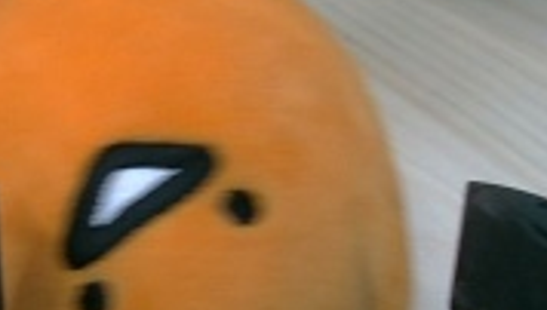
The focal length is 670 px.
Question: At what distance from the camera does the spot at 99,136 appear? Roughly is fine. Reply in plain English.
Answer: The spot at 99,136 is at a depth of 10 centimeters.

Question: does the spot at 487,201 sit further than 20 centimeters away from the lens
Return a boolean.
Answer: false

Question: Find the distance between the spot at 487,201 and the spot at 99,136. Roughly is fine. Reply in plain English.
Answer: The vector from the spot at 487,201 to the spot at 99,136 has a length of 6 centimeters.

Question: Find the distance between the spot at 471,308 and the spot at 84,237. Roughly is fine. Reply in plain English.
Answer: The 3D distance between the spot at 471,308 and the spot at 84,237 comes to 6 centimeters.

